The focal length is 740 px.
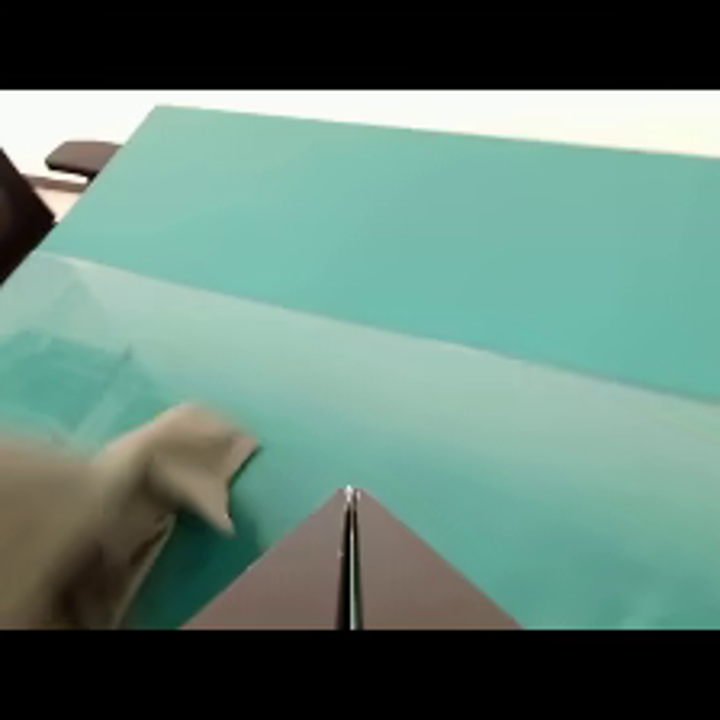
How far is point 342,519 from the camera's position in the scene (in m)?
0.149

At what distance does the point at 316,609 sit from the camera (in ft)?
0.360

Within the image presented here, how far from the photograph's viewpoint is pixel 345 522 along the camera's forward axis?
148mm

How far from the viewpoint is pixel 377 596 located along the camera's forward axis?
0.131 metres

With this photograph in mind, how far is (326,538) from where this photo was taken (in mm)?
137

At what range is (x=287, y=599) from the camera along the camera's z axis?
4.43 inches
